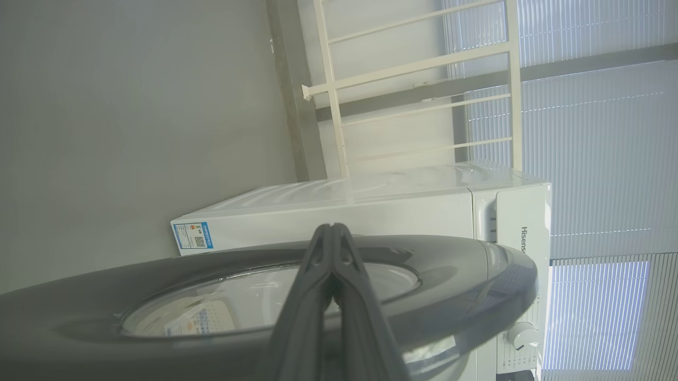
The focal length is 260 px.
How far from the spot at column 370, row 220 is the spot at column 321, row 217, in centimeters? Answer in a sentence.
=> The spot at column 321, row 217 and the spot at column 370, row 220 are 9.0 centimeters apart.
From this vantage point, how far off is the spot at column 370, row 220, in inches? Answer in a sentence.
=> The spot at column 370, row 220 has a depth from the camera of 16.8 inches.
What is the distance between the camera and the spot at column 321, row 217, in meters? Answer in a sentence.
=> From the viewpoint of this photo, the spot at column 321, row 217 is 0.460 meters away.
